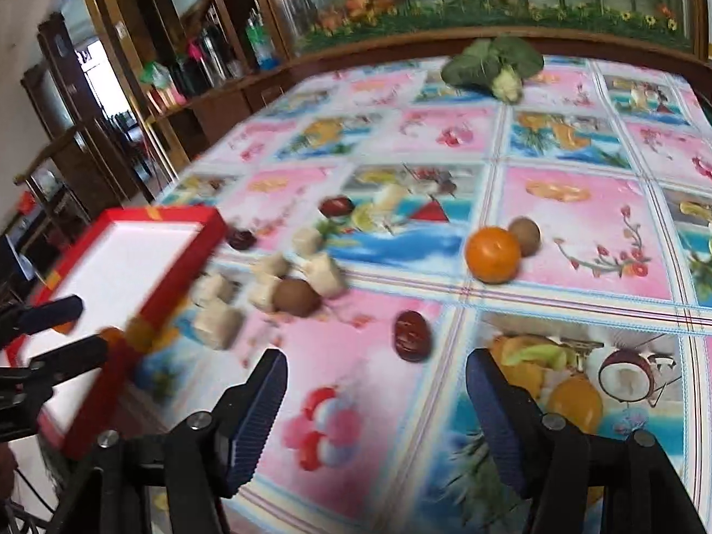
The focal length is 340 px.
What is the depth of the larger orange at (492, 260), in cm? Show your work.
Actual size ≈ 3.0 cm
Opposite edges: (492, 226), (492, 283)
Size in pixels = 283 − 226 = 57 px
Depth = focal length × actual size ÷ size in pixels = 340 × 3.0 ÷ 57 = 17.9 cm
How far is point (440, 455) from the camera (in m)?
0.12
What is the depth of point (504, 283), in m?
0.18
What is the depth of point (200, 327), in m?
0.18
